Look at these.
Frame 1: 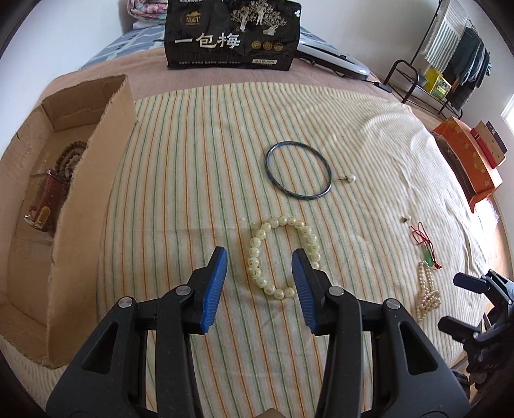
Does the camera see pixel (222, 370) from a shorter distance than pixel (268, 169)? Yes
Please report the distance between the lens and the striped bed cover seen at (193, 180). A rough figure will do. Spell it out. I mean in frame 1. Six inches
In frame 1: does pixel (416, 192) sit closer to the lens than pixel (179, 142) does No
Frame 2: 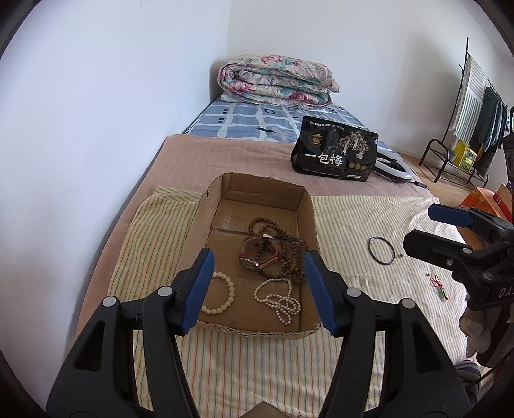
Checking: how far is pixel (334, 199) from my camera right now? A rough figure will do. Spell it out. Seventeen inches
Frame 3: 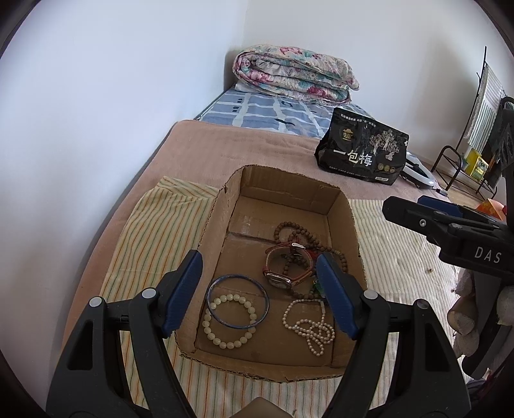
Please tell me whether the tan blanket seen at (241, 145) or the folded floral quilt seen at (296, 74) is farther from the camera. The folded floral quilt
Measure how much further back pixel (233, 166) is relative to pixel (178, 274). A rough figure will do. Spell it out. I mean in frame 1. Two inches
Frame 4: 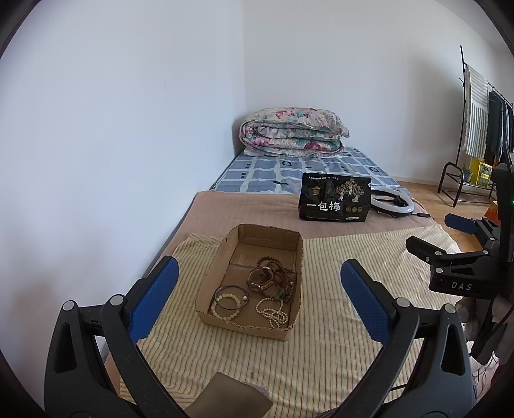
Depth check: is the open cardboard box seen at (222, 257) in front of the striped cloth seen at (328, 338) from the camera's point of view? No
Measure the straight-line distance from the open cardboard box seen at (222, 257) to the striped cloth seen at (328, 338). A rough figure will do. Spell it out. Eleven inches
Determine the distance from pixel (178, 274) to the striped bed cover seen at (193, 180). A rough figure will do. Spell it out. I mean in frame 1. Three inches
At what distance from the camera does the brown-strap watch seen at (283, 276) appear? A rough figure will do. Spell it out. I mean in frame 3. Eight inches
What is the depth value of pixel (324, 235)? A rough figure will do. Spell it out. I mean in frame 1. Six inches
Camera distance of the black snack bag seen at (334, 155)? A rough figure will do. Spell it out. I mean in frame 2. Nineteen inches
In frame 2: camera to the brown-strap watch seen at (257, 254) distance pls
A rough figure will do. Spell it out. Twelve inches
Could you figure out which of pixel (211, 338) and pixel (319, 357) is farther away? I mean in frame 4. Pixel (211, 338)
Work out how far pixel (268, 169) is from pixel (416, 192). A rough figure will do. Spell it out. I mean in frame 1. Nine inches
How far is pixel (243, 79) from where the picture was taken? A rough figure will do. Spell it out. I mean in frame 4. Fifty-eight inches
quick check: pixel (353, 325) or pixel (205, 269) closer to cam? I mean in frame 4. Pixel (353, 325)
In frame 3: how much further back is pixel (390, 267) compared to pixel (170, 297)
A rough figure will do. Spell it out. Eight inches
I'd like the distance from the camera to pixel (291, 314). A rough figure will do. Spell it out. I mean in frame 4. Thirteen inches
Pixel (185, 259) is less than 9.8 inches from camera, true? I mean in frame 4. No
